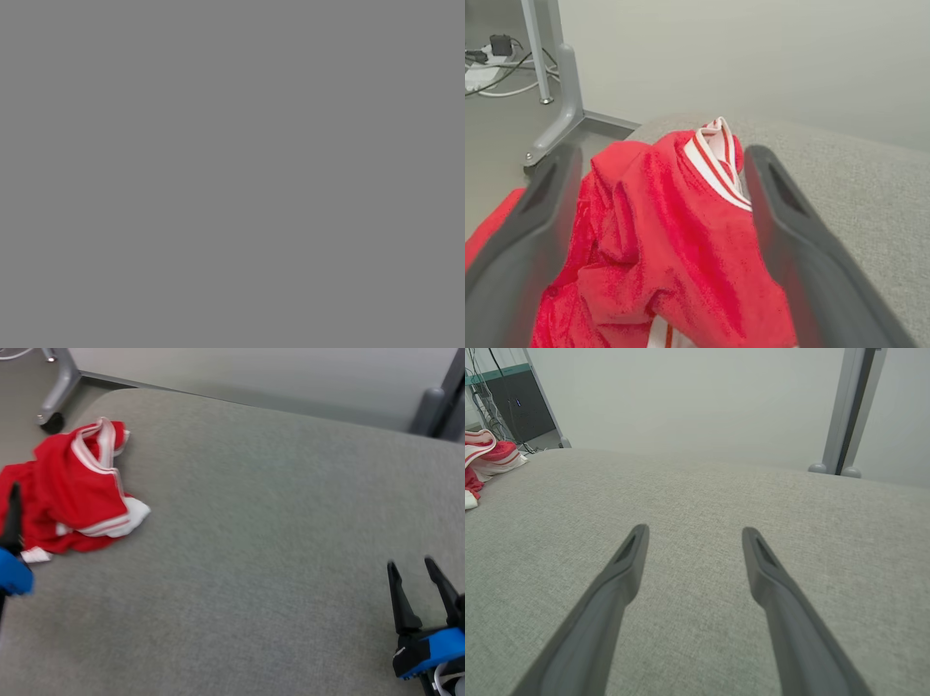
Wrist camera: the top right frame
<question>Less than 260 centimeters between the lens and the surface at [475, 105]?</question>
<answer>Yes.</answer>
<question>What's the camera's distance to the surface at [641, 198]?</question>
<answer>Its depth is about 22.0 centimeters.</answer>
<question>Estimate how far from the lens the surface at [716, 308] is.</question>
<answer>Its depth is about 19.8 centimeters.</answer>
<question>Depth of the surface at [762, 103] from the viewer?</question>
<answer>Estimated at 80.3 centimeters.</answer>
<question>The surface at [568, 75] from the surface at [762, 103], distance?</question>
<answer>About 43.8 centimeters apart.</answer>
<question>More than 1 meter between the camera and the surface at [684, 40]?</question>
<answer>No.</answer>
